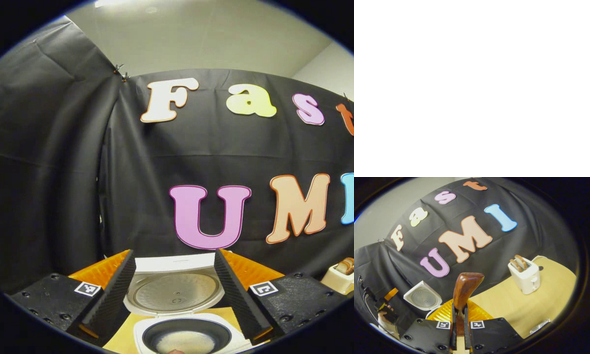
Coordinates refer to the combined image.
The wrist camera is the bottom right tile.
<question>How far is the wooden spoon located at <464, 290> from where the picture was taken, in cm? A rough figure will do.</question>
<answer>8 cm.</answer>
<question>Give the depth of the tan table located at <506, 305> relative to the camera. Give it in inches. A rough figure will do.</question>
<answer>15 in.</answer>
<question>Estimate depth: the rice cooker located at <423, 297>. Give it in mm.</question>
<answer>397 mm.</answer>
